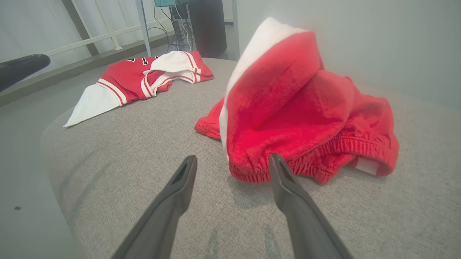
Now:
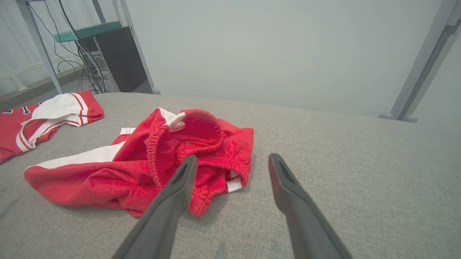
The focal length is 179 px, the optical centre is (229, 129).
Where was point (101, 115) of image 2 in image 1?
[212, 76]
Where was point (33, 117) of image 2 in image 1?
[153, 68]
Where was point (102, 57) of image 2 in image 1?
[190, 25]
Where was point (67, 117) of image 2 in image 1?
[183, 73]
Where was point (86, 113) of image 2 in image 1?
[200, 72]
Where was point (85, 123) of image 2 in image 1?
[198, 81]
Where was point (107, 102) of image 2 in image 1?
[210, 65]
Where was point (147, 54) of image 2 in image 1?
[240, 24]
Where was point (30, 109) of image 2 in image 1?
[148, 61]
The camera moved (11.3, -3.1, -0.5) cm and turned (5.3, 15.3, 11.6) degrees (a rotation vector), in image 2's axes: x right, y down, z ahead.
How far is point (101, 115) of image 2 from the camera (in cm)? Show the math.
Same point in image 1: (212, 76)
Lens distortion: small
Corrected for the turn = (212, 76) rotated by (-5.3, -15.3, -11.6) degrees = (153, 100)
Disparity in x = 153 - 101 = 52 px
Pixels from centre = 153 - 229 = -76 px
Depth = (focal length × move right - pixels from centre × move ahead) / disparity = (179 × 11.3 - (-76) × (-0.5)) / 52 = (2022.7 - 38) / 52 = 1984.7 / 52 = 38.2 cm
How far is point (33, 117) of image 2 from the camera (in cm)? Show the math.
Same point in image 1: (153, 68)
Lens distortion: too large to triangulate
Depth ≈ 35.5 cm
